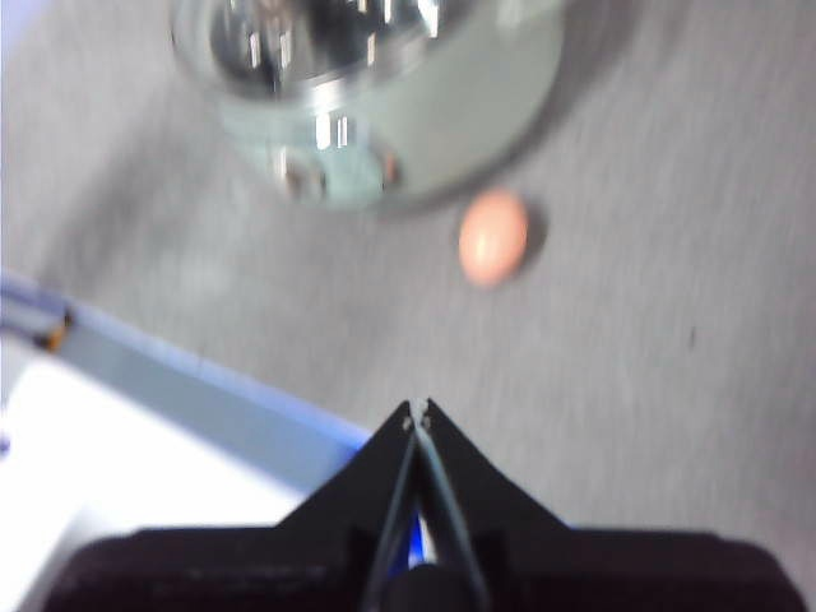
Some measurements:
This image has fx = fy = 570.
fingertips—the egg at pixel (494, 223) distance? 24.2 cm
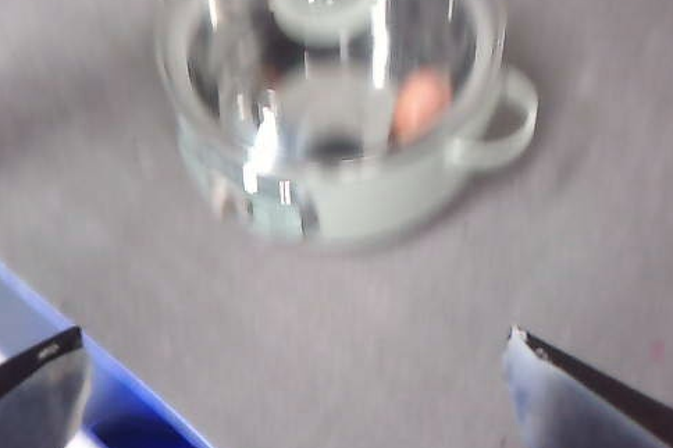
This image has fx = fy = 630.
fingertips—the egg at pixel (427, 92) distance? 36.8 cm
